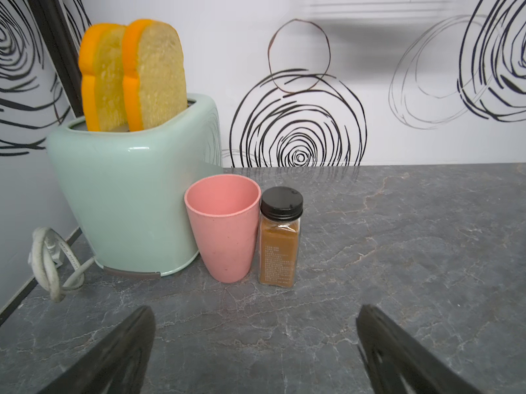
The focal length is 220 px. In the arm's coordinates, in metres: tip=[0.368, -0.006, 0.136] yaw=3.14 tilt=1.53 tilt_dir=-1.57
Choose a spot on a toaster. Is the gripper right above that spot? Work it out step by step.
Toaster: pixel (133, 205)
Going straight down, the gripper lands: below the image
Error right in the image ≈ -0.114 m
Error up in the image ≈ 0.122 m
Image right, in the arm's axes = (cos(yaw), sin(yaw)) = (cos(3.14), sin(3.14)) = (-1.000, 0.002)
Image up, in the arm's axes = (-sin(yaw), cos(yaw)) = (-0.002, -1.000)
Move = error right × image right + error up × image up = -0.114 × (-1.000, 0.002) + 0.122 × (-0.002, -1.000) = (0.114, -0.122) m
Target = tip + move = (0.368, -0.006) + (0.114, -0.122) = (0.482, -0.128) m
Length of the move = √(0.114² + (-0.122)²) = 0.167 m
Lined up (within 0.02 m)? 0.167 ≥ 0.02, so no
